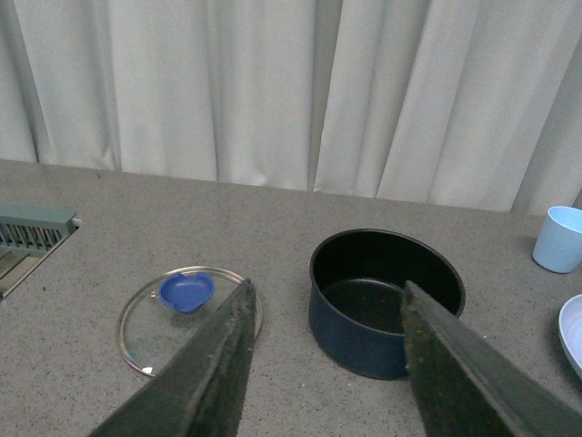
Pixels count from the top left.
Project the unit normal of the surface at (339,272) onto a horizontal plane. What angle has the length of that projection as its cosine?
5°
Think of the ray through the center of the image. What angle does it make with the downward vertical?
57°
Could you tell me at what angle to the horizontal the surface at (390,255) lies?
85°
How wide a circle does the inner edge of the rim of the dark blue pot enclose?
0.16 m
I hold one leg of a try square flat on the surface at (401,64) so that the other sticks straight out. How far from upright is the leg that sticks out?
90°
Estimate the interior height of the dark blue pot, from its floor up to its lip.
0.08 m
